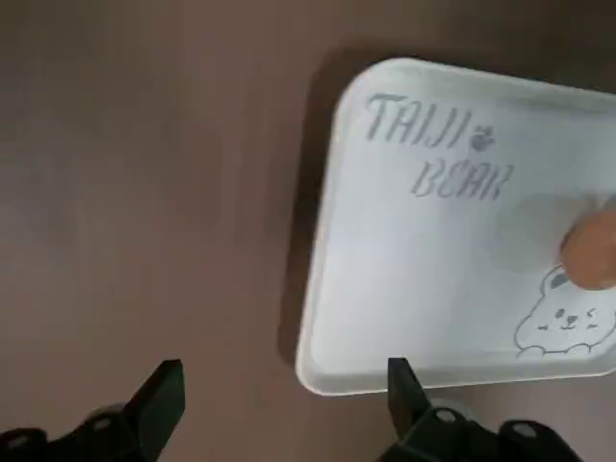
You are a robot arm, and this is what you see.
What two moves in the plane normal to the approach direction would put the TCP in line with the tray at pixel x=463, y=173? (in millimeters) Use signs: + is right and down.
102, -82
Looking at this photo, what's the depth of the tray? (in millimeters)
227
What's the forward offset of the egg from the fingertips along the tool axis? (in millimeters)
108
The egg left of the gripper?
No.
